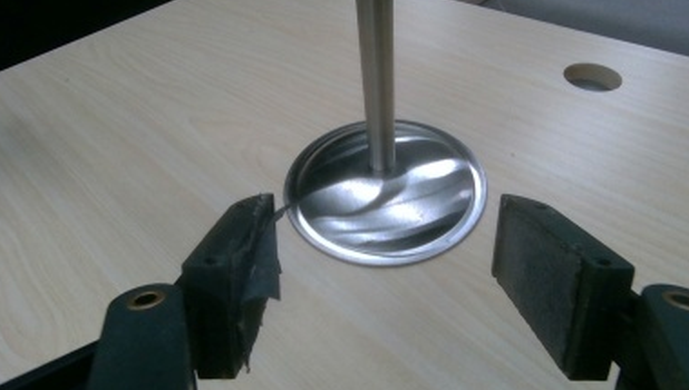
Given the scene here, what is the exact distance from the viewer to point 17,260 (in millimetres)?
273

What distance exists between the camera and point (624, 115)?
32.0cm

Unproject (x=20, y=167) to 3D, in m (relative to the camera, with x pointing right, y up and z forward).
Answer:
(-0.277, 0.023, 0.338)

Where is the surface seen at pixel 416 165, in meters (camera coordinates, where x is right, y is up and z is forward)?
(0.054, 0.022, 0.294)

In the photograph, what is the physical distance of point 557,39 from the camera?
0.404 m

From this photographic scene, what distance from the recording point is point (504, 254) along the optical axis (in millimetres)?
97

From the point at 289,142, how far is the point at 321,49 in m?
0.152

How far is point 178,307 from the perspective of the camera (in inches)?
2.48

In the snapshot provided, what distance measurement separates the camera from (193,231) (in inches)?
10.91

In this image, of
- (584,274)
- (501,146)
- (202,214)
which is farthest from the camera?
(501,146)

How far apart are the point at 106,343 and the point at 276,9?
1.715 ft

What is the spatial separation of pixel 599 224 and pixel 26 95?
54.1 centimetres

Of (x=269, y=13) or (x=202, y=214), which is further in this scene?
(x=269, y=13)

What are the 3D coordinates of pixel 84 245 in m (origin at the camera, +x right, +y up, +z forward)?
(-0.182, -0.036, 0.276)

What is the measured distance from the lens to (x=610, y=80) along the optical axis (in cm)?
36.7

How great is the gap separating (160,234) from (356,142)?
0.160 m

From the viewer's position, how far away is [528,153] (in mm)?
301

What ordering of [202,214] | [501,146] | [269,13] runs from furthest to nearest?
[269,13], [501,146], [202,214]

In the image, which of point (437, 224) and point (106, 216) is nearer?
point (437, 224)

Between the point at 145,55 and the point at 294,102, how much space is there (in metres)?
0.214

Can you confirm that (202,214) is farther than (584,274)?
Yes

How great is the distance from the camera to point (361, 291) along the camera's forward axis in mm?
236

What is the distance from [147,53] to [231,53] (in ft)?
0.340
